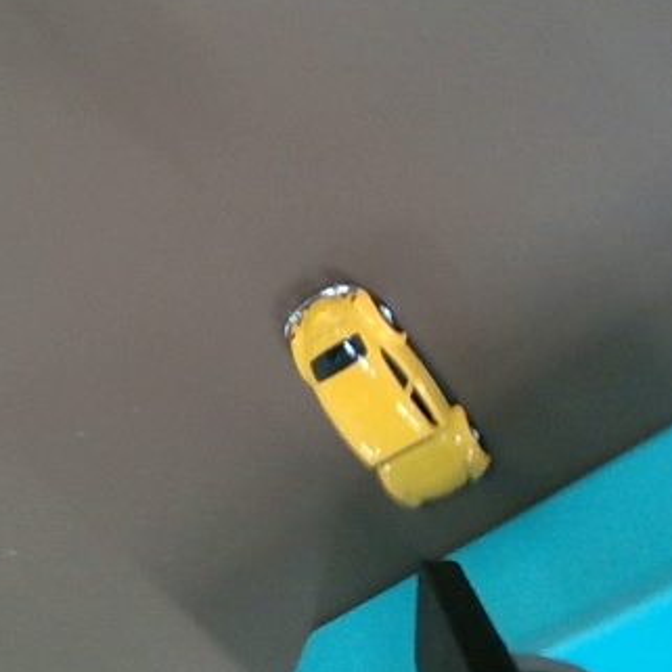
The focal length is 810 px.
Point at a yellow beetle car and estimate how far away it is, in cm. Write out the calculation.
Position in the image: (417, 440)
Endpoints: (309, 297), (453, 490)
Size in the image = √((453 − 309)² + (490 − 297)²) = 241 px
Real size ≈ 10.8 cm
Depth = focal length × real size ÷ size in the image = 810 × 10.8 ÷ 241 = 36.3 cm
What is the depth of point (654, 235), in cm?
32.0
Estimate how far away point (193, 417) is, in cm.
39.5
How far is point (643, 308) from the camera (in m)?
0.330
